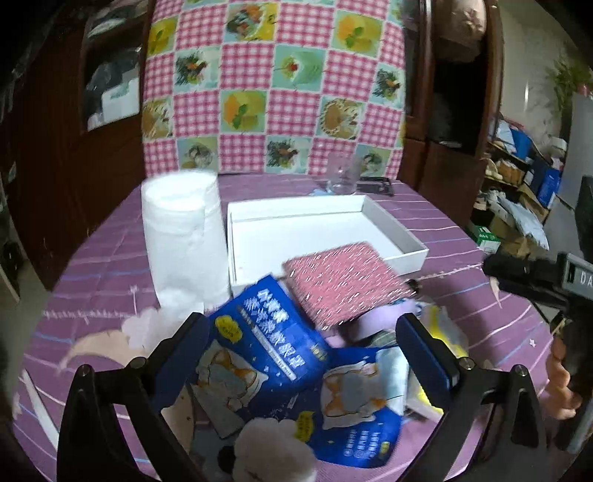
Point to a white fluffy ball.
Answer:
[274,452]

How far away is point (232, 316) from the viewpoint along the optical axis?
183 millimetres

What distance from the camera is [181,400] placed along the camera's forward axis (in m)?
0.15

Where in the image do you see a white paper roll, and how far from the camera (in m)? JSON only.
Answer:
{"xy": [181, 237], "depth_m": 0.182}

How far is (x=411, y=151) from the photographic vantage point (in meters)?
0.63

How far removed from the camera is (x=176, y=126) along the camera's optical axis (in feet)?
1.53

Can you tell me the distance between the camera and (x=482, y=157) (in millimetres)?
495

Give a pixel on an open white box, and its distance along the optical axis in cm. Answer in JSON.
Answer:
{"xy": [318, 229], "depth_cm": 39.2}

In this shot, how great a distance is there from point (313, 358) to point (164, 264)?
16.3cm

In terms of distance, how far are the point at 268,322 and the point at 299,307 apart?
0.03m

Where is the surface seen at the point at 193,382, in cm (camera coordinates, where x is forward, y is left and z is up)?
(15.7, 9.5, -11.6)

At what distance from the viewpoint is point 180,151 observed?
0.52 meters

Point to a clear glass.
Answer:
(340, 178)

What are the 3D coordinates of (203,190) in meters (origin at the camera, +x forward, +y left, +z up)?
(0.178, 0.084, 0.050)

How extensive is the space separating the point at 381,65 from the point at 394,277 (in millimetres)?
533

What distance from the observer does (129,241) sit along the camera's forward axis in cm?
33.4

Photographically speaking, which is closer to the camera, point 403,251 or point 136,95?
point 403,251

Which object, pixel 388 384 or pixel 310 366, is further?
pixel 310 366

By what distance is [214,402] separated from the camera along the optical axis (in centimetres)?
14.9

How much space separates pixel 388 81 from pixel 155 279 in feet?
2.11

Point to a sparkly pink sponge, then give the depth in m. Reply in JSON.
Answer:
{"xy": [344, 281], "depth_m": 0.195}

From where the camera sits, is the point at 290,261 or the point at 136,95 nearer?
the point at 290,261

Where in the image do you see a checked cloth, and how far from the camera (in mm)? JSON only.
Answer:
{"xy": [274, 85], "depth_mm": 438}
